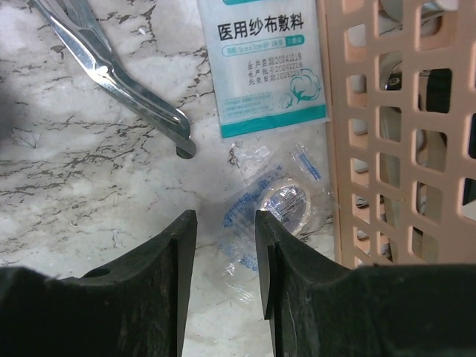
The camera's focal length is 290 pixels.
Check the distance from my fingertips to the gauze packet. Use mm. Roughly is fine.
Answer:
79
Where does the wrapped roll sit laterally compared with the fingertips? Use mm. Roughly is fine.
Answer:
right 35
